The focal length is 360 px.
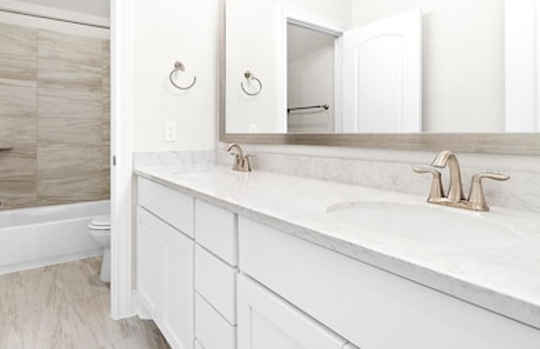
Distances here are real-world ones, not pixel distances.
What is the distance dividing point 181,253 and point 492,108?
3.61 feet

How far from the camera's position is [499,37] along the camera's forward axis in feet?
3.04

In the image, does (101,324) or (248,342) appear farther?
(101,324)

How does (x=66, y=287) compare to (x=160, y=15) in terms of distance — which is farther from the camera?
(x=66, y=287)

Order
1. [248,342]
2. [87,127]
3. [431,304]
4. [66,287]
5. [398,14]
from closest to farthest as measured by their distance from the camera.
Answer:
[431,304]
[248,342]
[398,14]
[66,287]
[87,127]

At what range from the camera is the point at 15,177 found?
303 cm

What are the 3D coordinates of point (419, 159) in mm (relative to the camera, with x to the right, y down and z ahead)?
(471, -54, 1149)

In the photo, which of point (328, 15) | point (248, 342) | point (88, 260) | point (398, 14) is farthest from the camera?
point (88, 260)

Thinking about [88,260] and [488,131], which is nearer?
[488,131]

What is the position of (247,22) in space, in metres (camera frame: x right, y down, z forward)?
(-0.13, -0.83, 1.86)

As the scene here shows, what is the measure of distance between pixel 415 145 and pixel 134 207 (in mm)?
1445

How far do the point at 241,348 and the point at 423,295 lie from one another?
1.99 ft

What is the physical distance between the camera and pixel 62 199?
128 inches

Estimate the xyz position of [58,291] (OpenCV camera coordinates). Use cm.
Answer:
(-130, 71, 224)

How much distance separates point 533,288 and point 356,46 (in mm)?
1046

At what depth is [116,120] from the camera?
182 cm

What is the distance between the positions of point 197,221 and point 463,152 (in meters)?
0.84

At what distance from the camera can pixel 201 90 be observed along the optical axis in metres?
2.08

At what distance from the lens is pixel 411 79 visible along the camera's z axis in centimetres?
115

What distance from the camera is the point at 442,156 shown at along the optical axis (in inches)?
37.3

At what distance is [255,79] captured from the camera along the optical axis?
6.06 ft

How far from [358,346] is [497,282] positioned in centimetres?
28

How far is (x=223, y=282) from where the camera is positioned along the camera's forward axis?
106 cm
